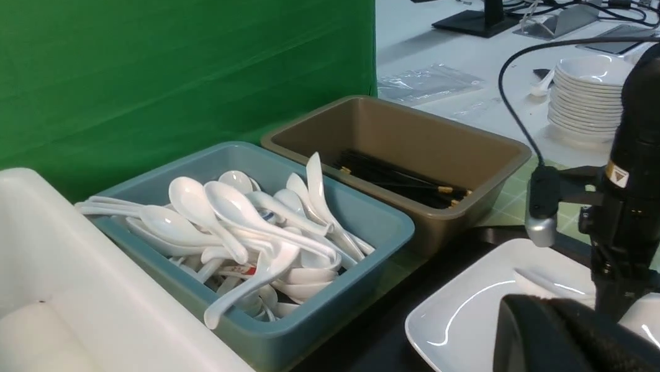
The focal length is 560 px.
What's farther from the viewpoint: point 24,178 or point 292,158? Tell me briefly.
Between point 24,178 and point 292,158, the more distant from the lens is point 292,158.
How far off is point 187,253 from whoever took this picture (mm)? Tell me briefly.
Along the camera's viewing axis, point 187,253 is 598 millimeters out.
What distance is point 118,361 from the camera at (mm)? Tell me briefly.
Point 118,361 appears at a camera distance of 482 millimeters.
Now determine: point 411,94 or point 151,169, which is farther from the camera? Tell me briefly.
Seen from the camera, of point 411,94 and point 151,169 the further one is point 411,94.
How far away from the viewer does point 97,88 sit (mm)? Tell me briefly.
The estimated depth of point 97,88 from the camera is 624 millimeters.
